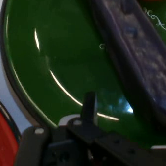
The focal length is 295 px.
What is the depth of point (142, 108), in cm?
23.3
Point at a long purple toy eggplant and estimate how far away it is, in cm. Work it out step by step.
Position in the image: (136, 43)
Opposite edges: (103, 38), (147, 17)
Size in the image = sqrt((147 - 103)**2 + (38 - 17)**2) = 49 px
Physical size ~ 4.2 cm
Distance from the camera = focal length * physical size / size in the image = 295 * 4.2 / 49 = 25.3 cm
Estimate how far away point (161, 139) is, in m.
0.235
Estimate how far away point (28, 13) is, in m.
0.261
